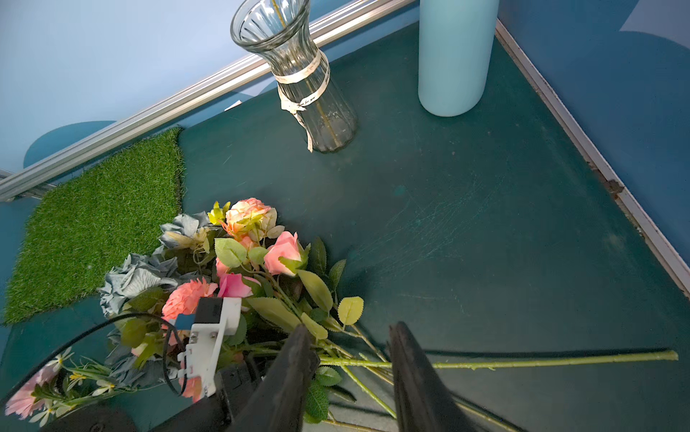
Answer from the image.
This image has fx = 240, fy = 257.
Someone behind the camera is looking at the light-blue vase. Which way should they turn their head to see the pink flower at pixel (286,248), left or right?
left
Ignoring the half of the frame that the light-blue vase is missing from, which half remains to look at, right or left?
right
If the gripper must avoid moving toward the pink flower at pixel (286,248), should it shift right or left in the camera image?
right
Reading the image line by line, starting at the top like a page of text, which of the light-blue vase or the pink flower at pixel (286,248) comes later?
the pink flower
